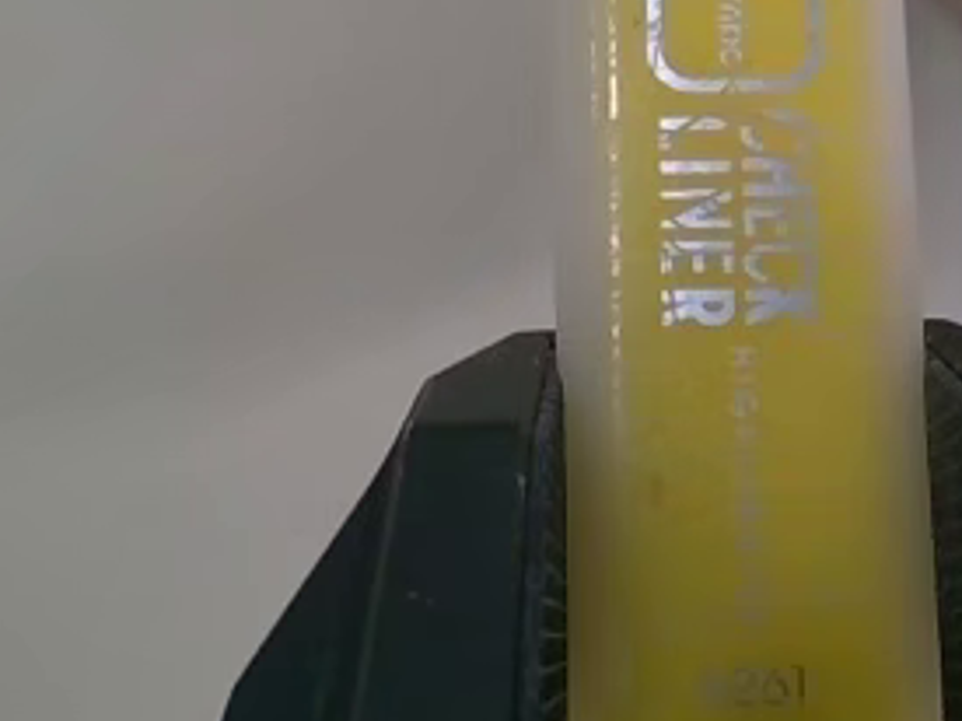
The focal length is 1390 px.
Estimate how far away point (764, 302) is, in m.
0.086
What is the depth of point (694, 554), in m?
0.084
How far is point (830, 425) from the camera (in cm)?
8.5
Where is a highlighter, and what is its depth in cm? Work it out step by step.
Position in the image: (725, 180)
Opposite edges: (568, 203), (910, 191)
Size in the image = √((910 − 568)² + (203 − 191)²) = 342 px
True size ≈ 2.2 cm
Distance from the camera = focal length × true size / size in the image = 1390 × 2.2 / 342 = 8.9 cm
